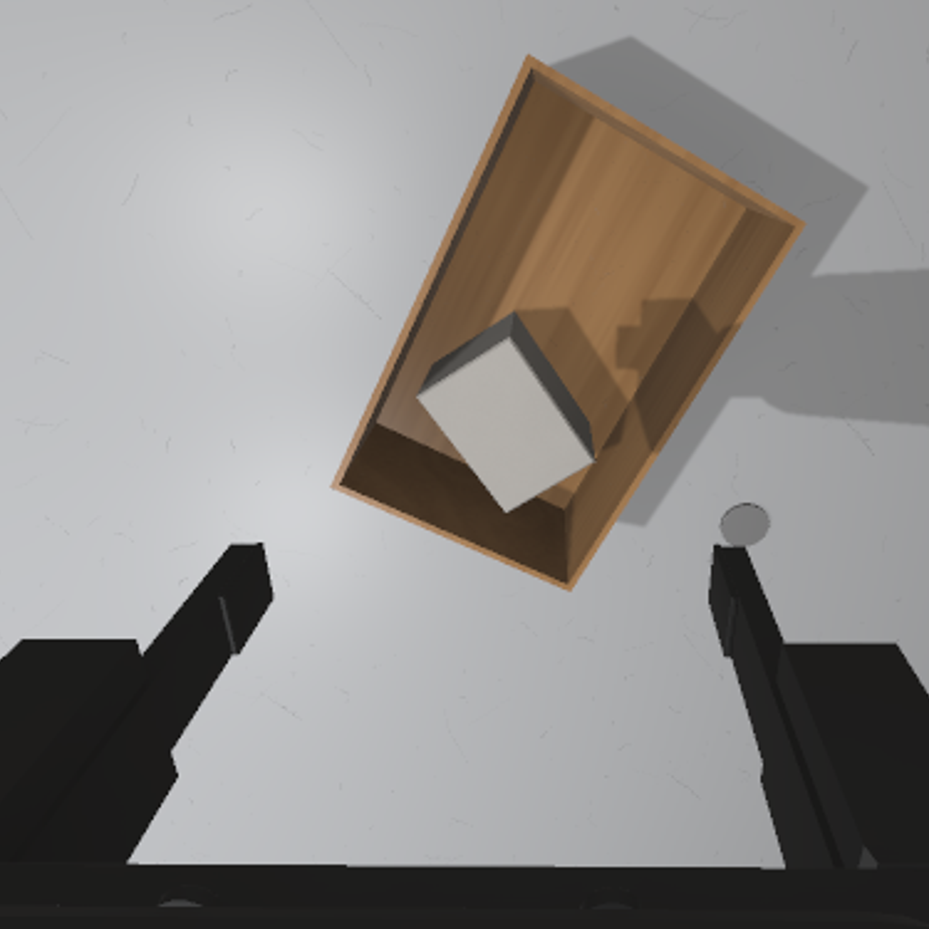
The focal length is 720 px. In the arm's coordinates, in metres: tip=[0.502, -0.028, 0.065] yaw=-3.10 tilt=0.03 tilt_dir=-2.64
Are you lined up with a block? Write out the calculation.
Block: at (509, 412)
Spot straight below the gripper: (514, 381)
Gap right in the image ≈ -0.001 m
Gap up in the image ≈ -0.011 m
Image right, in the arm's axes = (cos(yaw), sin(yaw)) = (cos(-3.10), sin(-3.10)) = (-0.999, -0.042)
Image up, in the arm's axes = (-sin(yaw), cos(yaw)) = (0.042, -0.999)
Move = gap right × image right + gap up × image up = -0.001 × (-0.999, -0.042) + (-0.011) × (0.042, -0.999) = (0.001, 0.011) m
New position = tip + move = (0.502, -0.028) + (0.001, 0.011) = (0.503, -0.017) m
Distance to move = √(0.001² + 0.011²) = 0.011 m
Lined up (within 0.02 m)? 0.011 < 0.02, so yes
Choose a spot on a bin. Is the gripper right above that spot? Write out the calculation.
Bin: at (590, 298)
Spot straight below the gripper: (514, 381)
Gap right in the image ≈ 0.025 m
Gap up in the image ≈ 0.017 m
Image right, in the arm's axes = (cos(yaw), sin(yaw)) = (cos(-3.10), sin(-3.10)) = (-0.999, -0.042)
Image up, in the arm's axes = (-sin(yaw), cos(yaw)) = (0.042, -0.999)
Move = gap right × image right + gap up × image up = 0.025 × (-0.999, -0.042) + 0.017 × (0.042, -0.999) = (-0.024, -0.018) m
New position = tip + move = (0.502, -0.028) + (-0.024, -0.018) = (0.478, -0.046) m
Distance to move = √((-0.024)² + (-0.018)²) = 0.030 m
Lined up (within 0.02 m)? 0.030 ≥ 0.02, so no
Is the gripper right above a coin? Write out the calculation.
Coin: at (744, 523)
Spot straight below the gripper: (514, 381)
Gap right in the image ≈ 0.086 m
Gap up in the image ≈ -0.071 m
Image right, in the arm's axes = (cos(yaw), sin(yaw)) = (cos(-3.10), sin(-3.10)) = (-0.999, -0.042)
Image up, in the arm's axes = (-sin(yaw), cos(yaw)) = (0.042, -0.999)
Move = gap right × image right + gap up × image up = 0.086 × (-0.999, -0.042) + (-0.071) × (0.042, -0.999) = (-0.089, 0.067) m
New position = tip + move = (0.502, -0.028) + (-0.089, 0.067) = (0.413, 0.039) m
Distance to move = √((-0.089)² + 0.067²) = 0.111 m
Lined up (within 0.02 m)? 0.111 ≥ 0.02, so no
